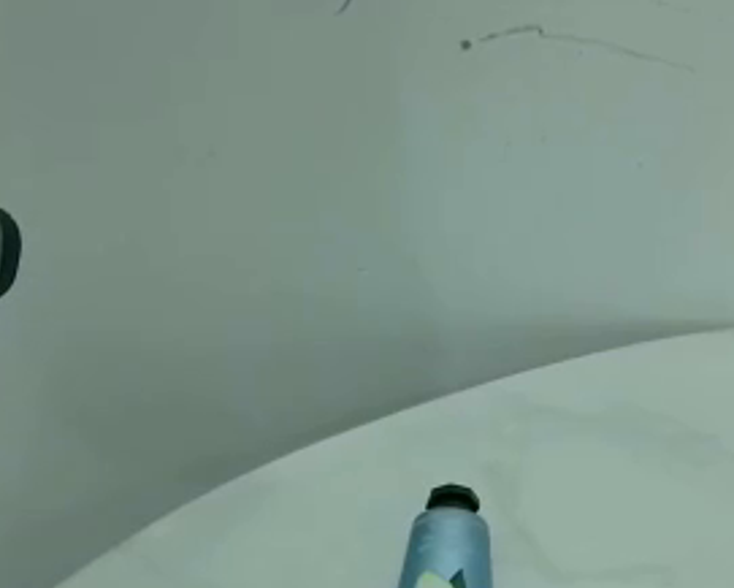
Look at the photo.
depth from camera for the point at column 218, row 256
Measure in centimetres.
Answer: 23.8 cm.
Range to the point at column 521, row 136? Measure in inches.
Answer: 8.6 in.
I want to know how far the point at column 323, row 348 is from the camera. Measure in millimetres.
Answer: 252 mm.
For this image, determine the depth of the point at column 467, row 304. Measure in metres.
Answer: 0.244 m.
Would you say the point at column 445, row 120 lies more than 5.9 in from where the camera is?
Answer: Yes.
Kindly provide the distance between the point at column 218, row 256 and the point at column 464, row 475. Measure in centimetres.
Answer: 17.8 cm.
